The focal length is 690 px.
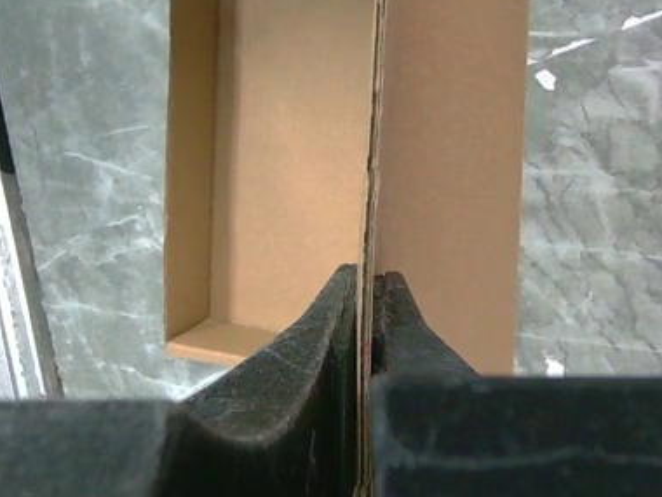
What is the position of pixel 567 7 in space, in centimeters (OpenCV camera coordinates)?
(9.2, -9.3, 25.3)

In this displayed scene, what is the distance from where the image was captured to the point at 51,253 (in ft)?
1.131

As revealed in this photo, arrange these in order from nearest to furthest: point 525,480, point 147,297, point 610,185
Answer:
1. point 525,480
2. point 610,185
3. point 147,297

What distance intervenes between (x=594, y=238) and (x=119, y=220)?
213 millimetres

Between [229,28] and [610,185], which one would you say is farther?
[229,28]

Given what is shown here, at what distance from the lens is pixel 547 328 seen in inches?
10.15

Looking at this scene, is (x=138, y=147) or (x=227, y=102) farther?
(x=138, y=147)

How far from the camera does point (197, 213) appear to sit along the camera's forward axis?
0.296m

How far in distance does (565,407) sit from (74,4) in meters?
0.360

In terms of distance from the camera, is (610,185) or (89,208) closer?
(610,185)

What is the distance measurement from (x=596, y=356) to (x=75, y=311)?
23.7cm

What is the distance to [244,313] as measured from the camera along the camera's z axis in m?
0.299

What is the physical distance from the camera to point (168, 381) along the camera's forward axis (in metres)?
0.320

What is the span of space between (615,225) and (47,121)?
10.61 inches

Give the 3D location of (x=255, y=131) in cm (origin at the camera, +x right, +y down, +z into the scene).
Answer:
(-3.2, -5.0, 29.2)

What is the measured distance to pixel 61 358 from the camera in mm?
342

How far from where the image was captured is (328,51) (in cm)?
27.7

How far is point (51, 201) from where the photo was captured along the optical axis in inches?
13.58

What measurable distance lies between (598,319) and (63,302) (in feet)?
0.802

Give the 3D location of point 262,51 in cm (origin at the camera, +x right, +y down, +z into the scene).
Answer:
(-2.9, -8.3, 28.8)

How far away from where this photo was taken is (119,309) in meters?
0.330

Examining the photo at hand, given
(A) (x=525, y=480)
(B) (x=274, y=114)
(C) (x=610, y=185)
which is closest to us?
(A) (x=525, y=480)
